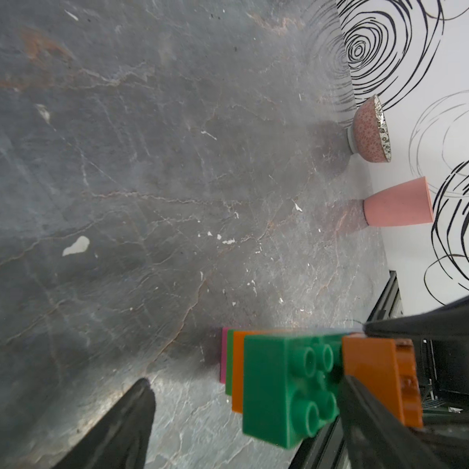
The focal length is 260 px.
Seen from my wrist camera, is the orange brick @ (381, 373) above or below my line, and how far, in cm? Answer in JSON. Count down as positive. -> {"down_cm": -0.2}
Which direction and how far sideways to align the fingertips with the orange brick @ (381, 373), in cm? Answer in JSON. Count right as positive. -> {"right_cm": 5.1}
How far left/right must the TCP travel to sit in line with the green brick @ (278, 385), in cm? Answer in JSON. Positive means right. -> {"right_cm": 1.2}
